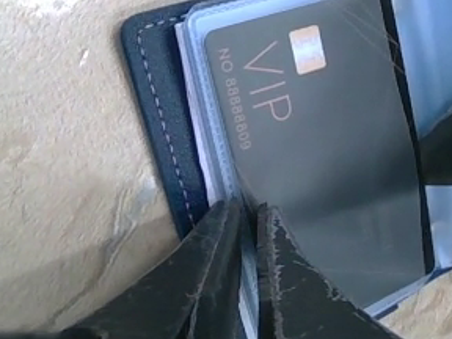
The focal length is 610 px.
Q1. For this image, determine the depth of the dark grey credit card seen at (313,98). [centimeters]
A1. ~15.5cm.

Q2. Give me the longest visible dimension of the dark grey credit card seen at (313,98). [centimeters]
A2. ~8.2cm.

